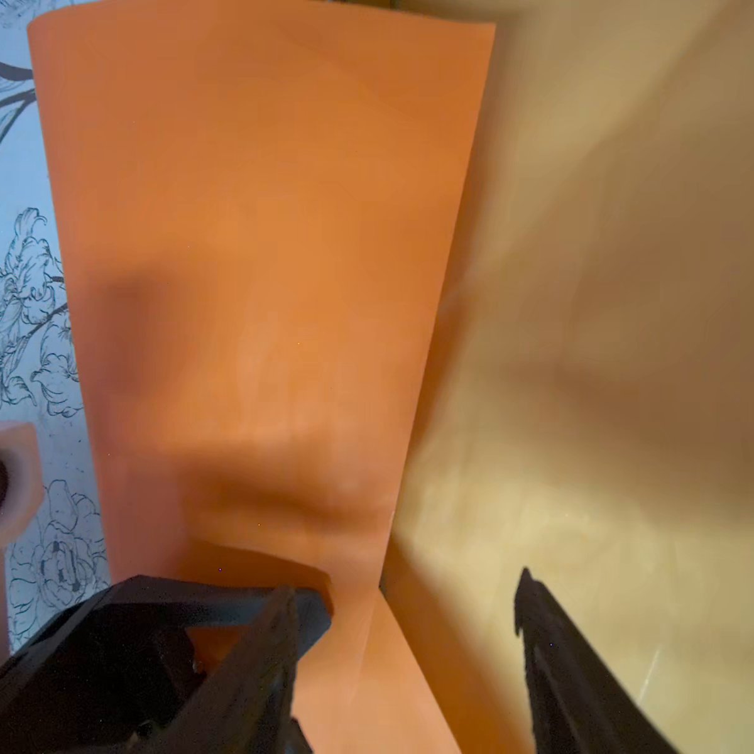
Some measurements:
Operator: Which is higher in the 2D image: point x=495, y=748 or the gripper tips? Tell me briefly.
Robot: In the 2D image, the gripper tips appear higher than point x=495, y=748.
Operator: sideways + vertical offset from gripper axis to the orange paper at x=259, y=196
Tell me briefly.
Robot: You'd move 2.0 inches left and 2.8 inches up.
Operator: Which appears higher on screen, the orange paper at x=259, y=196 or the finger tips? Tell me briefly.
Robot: In the photo, the orange paper at x=259, y=196 appears higher than the finger tips.
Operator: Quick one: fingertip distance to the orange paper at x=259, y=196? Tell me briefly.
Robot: I'd put it at 5.2 inches.
